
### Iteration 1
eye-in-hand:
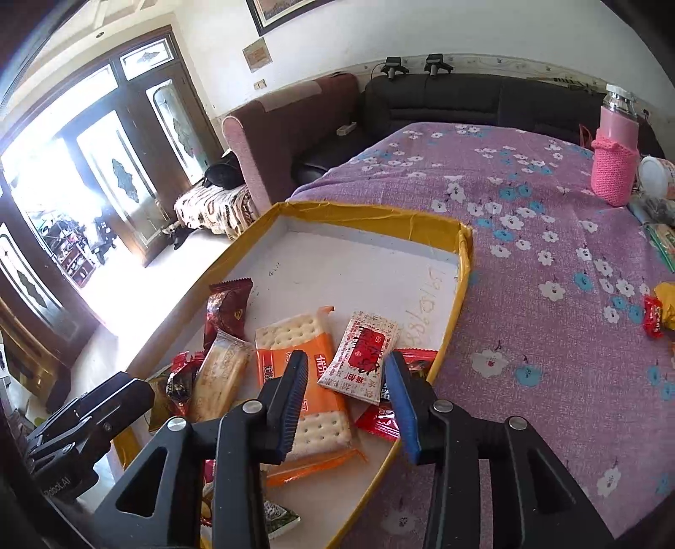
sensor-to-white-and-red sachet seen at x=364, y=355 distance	0.160 meters

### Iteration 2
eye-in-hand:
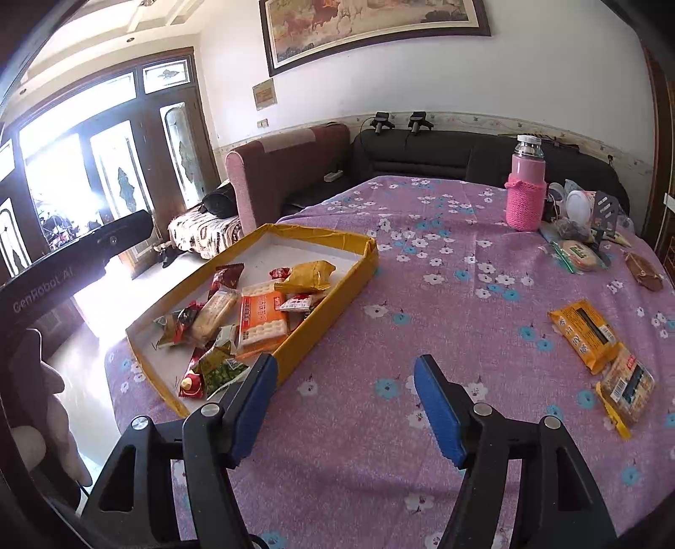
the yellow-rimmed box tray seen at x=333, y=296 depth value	0.273 meters
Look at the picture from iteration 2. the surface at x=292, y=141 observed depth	1.404 meters
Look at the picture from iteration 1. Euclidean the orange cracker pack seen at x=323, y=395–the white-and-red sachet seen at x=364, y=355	0.036 meters
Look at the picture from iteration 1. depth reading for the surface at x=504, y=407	0.134 meters
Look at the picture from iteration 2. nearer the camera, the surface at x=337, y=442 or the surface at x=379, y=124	the surface at x=337, y=442
